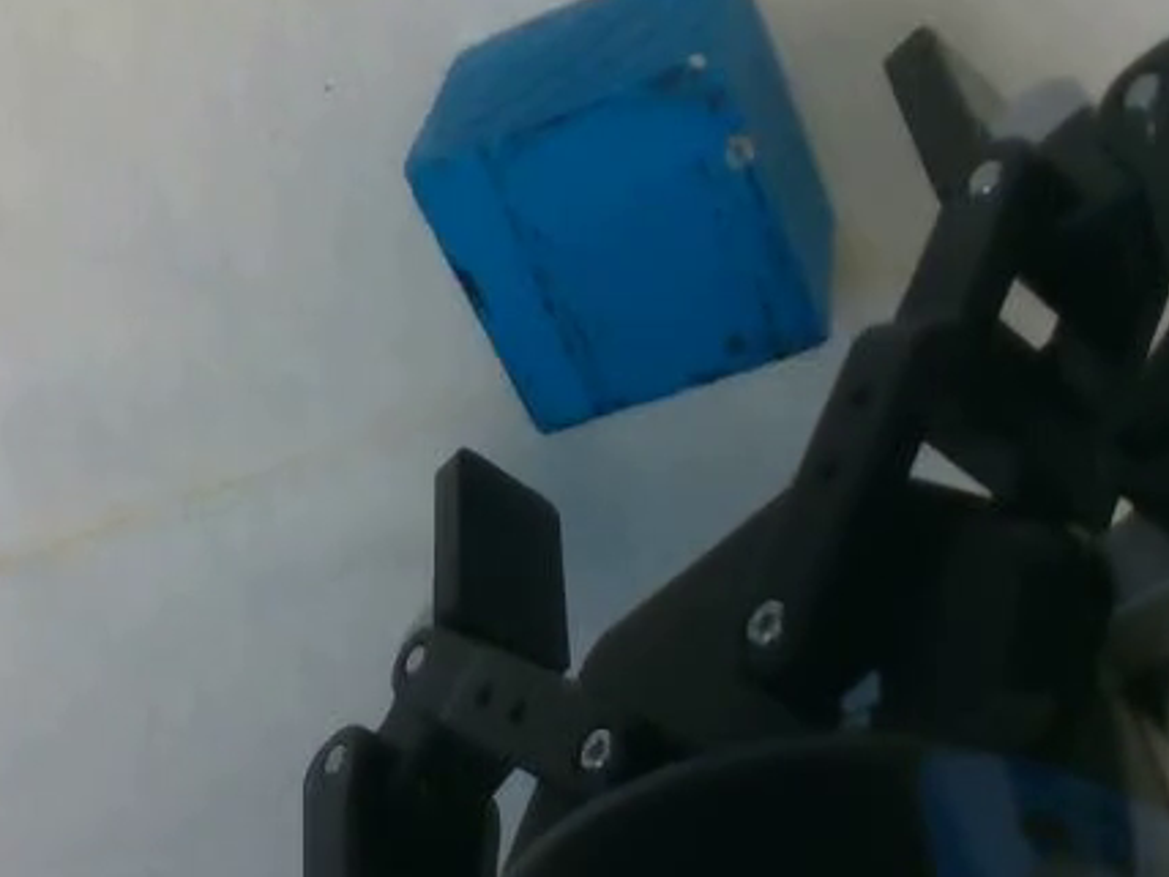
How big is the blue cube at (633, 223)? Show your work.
Real size ≈ 6.7 cm
Edges: (550, 11), (698, 387)
Apparent size = √((698 - 550)² + (387 - 11)²) = 404 px
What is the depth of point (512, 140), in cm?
23.4
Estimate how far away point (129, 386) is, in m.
0.333
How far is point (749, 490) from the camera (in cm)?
32.4
